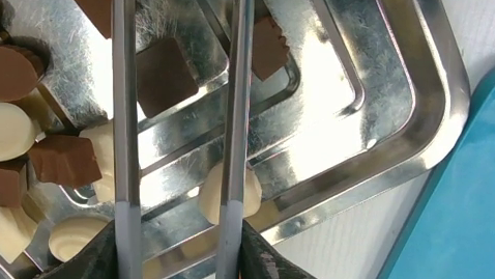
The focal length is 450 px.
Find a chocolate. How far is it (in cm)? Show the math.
Position in the image: (167, 86)
Edge pixels: (146, 49), (174, 105)
Size in the image = √((174 − 146)² + (105 − 49)²) = 63 px
Actual size ≈ 2.7 cm
Depth = focal length × actual size ÷ size in the image = 450 × 2.7 ÷ 63 = 19.3 cm
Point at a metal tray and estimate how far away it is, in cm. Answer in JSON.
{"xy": [359, 114], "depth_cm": 21.7}
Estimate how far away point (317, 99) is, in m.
0.214
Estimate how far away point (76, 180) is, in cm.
20.1
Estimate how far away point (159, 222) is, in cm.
24.3
